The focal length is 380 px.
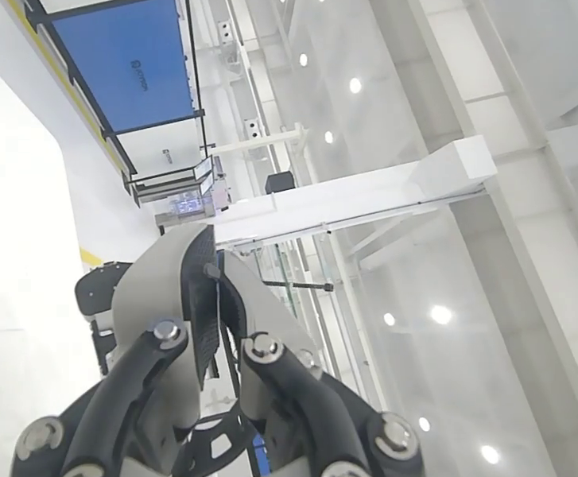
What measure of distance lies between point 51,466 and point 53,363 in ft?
1.548

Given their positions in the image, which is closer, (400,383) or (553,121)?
(553,121)

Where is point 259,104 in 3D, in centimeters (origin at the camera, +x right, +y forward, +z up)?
(-42.6, 514.8, 186.5)

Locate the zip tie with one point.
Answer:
(212, 271)

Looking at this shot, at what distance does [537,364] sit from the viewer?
9.880 ft

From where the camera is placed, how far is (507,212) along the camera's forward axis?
275.1cm

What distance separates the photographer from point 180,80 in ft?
9.637

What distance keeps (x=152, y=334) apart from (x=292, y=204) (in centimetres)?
312.2

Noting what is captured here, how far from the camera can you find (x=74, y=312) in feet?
1.721

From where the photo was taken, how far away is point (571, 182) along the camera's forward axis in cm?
281.1

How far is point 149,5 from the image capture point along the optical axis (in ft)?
7.491

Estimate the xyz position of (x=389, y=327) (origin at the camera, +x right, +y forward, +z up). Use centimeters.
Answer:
(116.9, 466.5, -108.6)

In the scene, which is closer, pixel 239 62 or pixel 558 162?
pixel 558 162

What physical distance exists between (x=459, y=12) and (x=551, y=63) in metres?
0.819

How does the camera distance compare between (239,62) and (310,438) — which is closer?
(310,438)

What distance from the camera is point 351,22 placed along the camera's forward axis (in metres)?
4.186

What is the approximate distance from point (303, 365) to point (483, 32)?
11.887 feet

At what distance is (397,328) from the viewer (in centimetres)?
453.1
